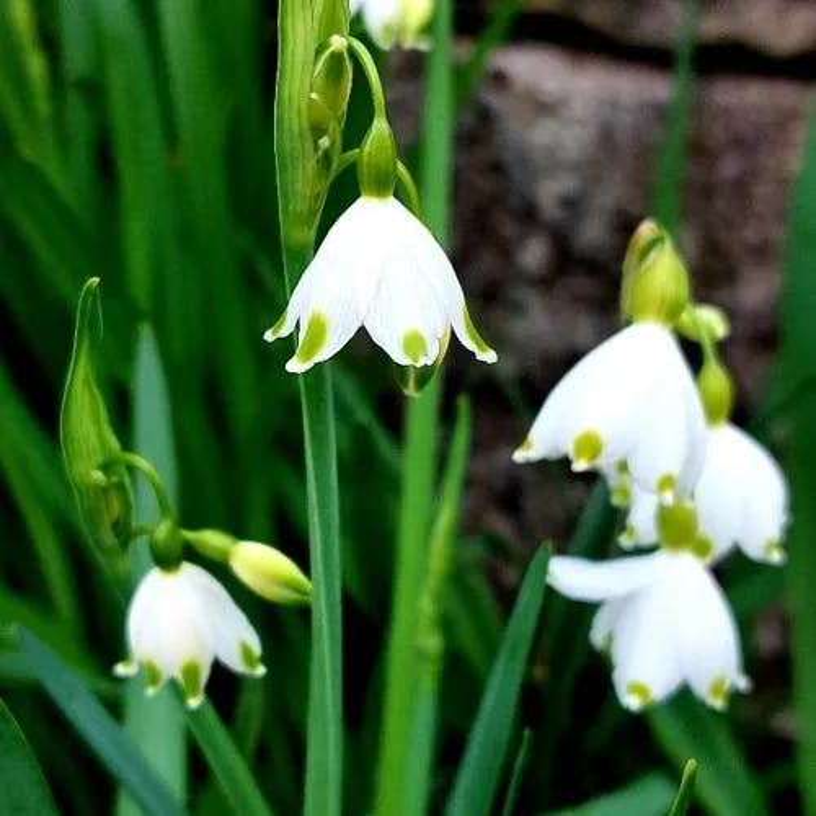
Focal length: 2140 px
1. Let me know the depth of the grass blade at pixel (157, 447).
I'd estimate 34.1 centimetres.
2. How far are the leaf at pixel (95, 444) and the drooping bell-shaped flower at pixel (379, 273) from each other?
Roughly 4.9 centimetres in a straight line.
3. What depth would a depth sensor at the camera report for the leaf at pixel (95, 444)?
That's 26.5 centimetres.
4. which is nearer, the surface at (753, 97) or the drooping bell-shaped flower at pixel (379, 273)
That would be the drooping bell-shaped flower at pixel (379, 273).
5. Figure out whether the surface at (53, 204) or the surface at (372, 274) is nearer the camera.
Should be the surface at (372, 274).
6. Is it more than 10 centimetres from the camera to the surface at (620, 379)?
Yes.
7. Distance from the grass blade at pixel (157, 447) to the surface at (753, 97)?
~17.1 centimetres
